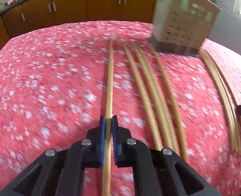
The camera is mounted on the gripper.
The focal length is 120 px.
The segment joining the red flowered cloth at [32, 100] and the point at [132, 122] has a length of 14.1 cm.
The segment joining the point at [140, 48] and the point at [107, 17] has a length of 118.1 cm.
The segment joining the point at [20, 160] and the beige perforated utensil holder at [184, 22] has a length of 33.1 cm.
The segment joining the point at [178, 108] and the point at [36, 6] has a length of 149.0 cm.
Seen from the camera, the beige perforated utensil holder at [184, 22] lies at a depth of 15.7 cm.
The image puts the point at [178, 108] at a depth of 14.9 cm.
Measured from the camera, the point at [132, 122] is 13.4 cm away.
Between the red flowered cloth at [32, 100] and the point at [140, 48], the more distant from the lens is the point at [140, 48].
